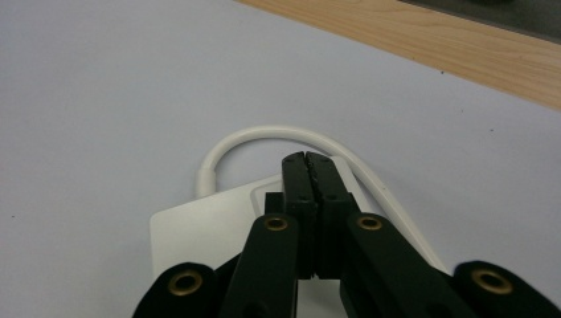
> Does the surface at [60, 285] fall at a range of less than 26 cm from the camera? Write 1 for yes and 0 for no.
1
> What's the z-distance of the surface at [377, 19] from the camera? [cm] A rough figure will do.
About 24 cm
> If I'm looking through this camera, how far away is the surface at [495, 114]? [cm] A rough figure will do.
About 16 cm
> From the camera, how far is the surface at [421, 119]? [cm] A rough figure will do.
About 16 cm
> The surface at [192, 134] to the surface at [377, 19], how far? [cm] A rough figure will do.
About 19 cm
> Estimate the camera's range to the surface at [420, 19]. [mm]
About 241 mm
